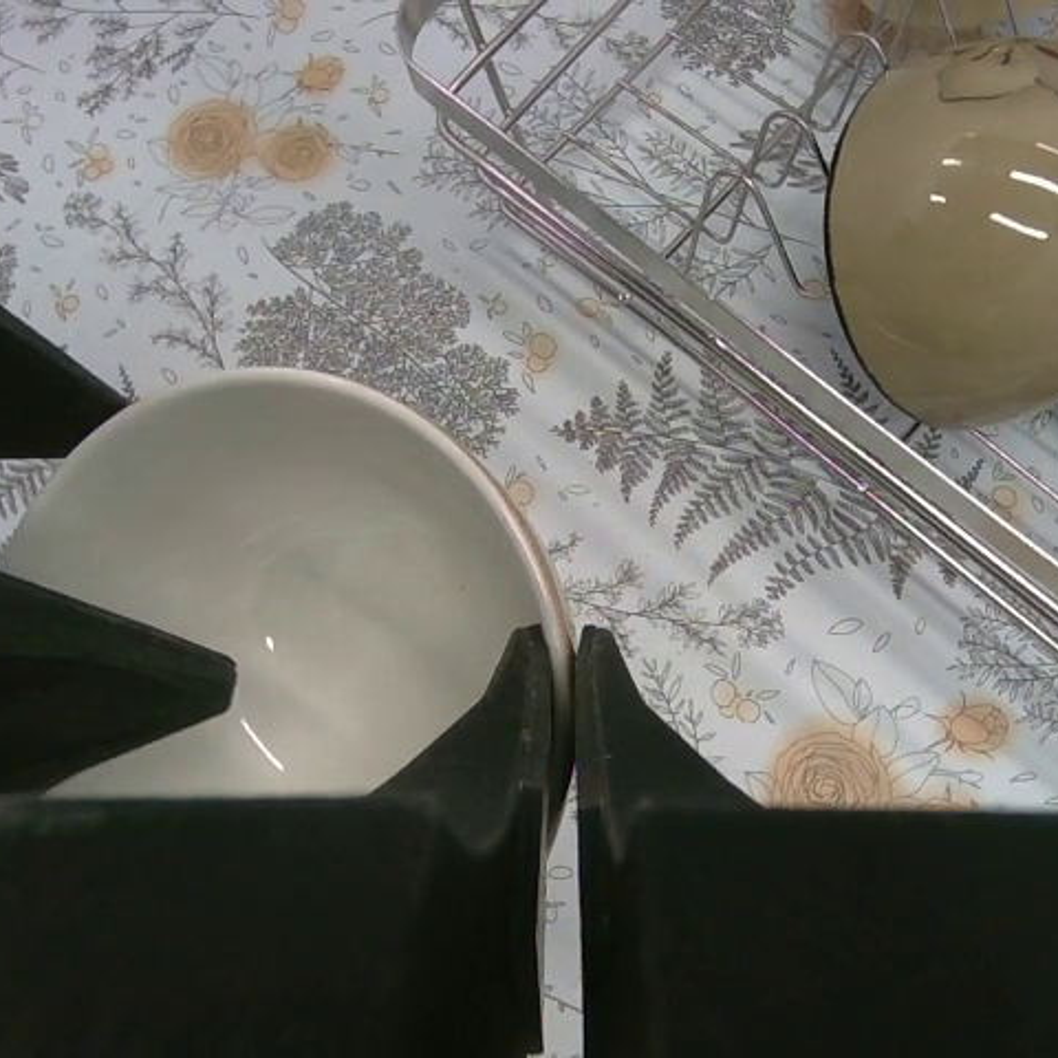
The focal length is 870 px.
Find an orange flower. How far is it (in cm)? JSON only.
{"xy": [210, 137], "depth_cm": 37.4}
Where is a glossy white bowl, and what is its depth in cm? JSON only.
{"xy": [270, 516], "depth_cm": 18.1}
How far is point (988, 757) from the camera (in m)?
0.30
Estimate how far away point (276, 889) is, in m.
0.03
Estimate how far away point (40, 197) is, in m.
0.38
